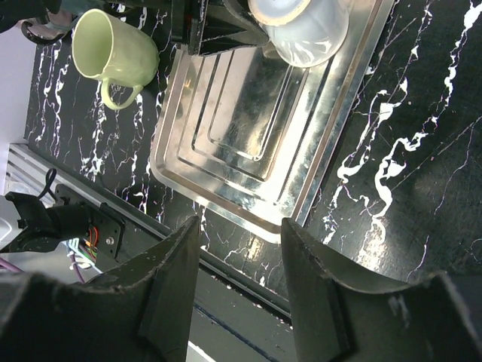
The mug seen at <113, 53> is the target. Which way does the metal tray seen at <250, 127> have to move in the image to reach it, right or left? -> left
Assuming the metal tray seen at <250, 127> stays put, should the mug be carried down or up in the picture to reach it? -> down
